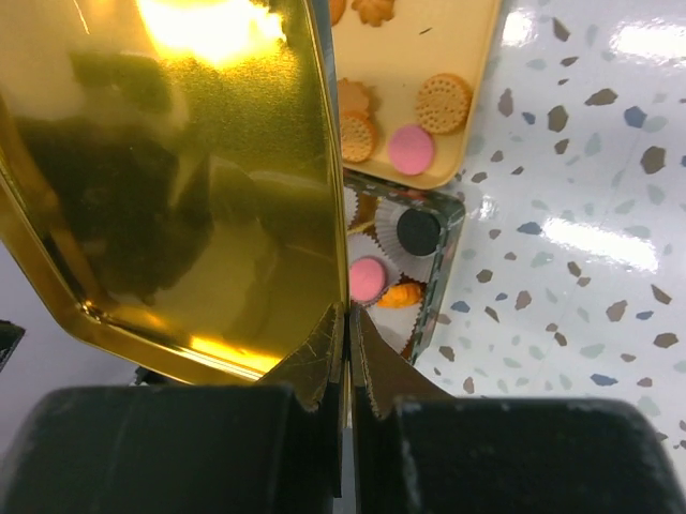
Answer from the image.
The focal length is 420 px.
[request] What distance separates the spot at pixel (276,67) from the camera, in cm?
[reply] ~13.1 cm
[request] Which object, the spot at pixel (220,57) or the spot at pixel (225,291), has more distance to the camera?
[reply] the spot at pixel (225,291)
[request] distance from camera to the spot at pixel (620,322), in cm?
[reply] ~33.9 cm
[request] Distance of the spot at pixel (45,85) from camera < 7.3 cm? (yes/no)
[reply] no
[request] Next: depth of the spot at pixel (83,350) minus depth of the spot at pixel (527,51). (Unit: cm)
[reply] ~40.6 cm
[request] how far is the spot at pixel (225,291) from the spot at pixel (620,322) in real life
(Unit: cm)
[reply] ~31.4 cm
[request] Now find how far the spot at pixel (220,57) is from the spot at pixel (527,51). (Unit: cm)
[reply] ~26.6 cm
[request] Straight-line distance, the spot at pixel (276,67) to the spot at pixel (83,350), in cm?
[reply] ~76.4 cm
